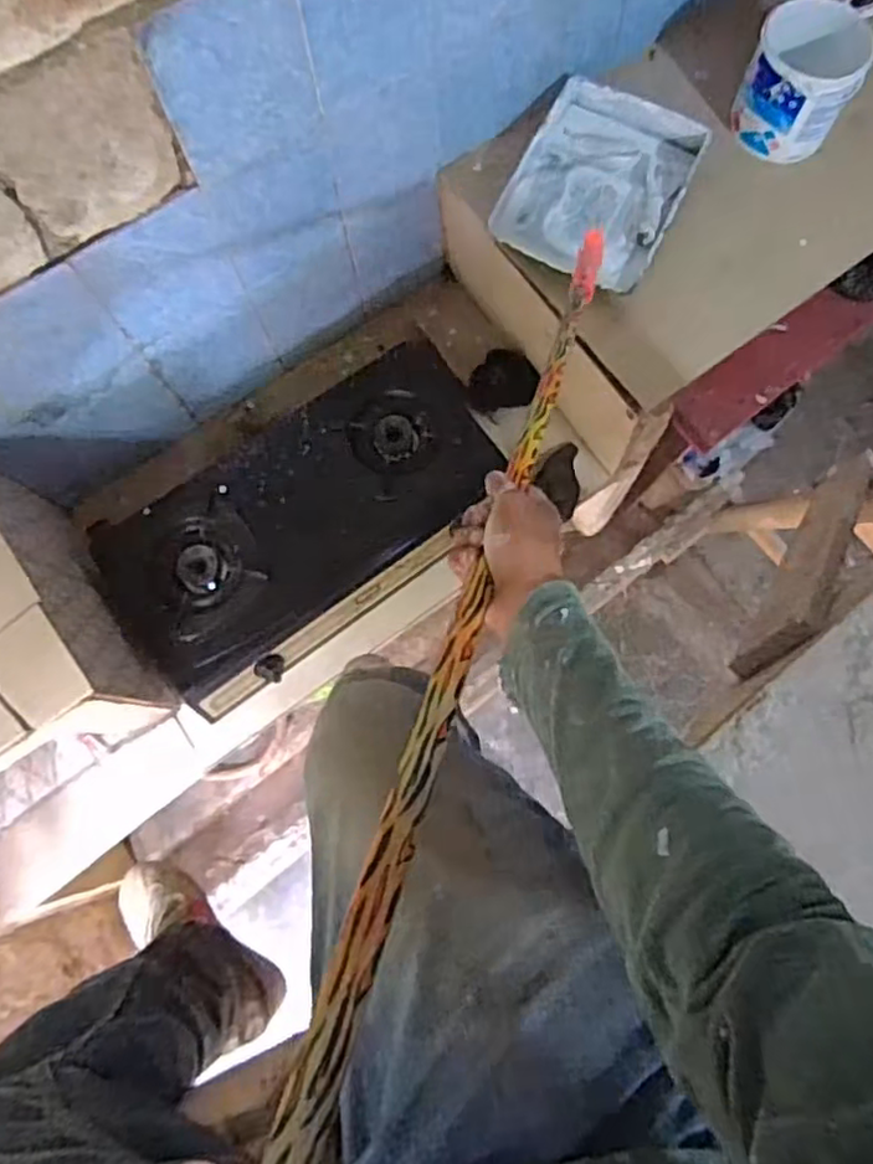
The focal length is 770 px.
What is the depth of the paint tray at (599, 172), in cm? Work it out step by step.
Endpoints: (641, 98), (553, 270)
Actual size ≈ 33.1 cm
Size in pixels = √((641 - 553)² + (270 - 98)²) = 193 px
Distance = focal length · actual size / size in pixels = 770 · 33.1 / 193 = 132.1 cm
